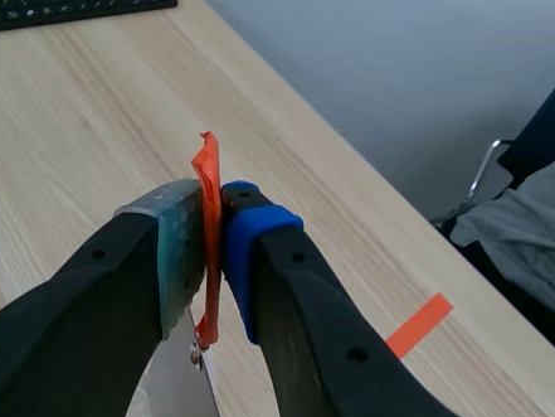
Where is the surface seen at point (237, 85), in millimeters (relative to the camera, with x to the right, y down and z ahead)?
(-48, -147, 582)

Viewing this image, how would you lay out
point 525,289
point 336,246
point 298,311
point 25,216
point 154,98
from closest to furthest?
point 298,311 < point 25,216 < point 336,246 < point 154,98 < point 525,289

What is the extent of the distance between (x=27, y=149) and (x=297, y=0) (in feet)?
1.649

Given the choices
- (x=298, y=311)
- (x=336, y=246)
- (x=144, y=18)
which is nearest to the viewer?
(x=298, y=311)

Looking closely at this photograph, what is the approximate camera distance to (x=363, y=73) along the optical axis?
2.866 feet

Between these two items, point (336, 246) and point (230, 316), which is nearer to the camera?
point (230, 316)

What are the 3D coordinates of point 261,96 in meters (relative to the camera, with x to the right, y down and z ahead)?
(-0.020, -0.134, 0.585)

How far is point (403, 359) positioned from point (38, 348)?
1.353 ft

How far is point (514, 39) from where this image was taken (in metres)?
0.817

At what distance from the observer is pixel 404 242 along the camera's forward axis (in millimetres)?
519

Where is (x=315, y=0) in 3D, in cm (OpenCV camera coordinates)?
(6.0, -32.9, 76.7)

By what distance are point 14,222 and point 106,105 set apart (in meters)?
0.163

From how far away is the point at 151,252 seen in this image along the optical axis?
0.098 m

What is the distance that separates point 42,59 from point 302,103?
29.7cm

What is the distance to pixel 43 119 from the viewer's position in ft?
1.515

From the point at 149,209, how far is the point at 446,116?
0.932 m

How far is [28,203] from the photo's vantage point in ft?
1.332

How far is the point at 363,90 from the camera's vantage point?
2.957 ft

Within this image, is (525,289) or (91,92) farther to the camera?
(525,289)

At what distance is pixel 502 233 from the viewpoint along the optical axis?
746mm

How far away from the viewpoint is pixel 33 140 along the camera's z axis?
44.3cm

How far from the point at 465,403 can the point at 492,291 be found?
0.134 m

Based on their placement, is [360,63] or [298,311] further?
[360,63]
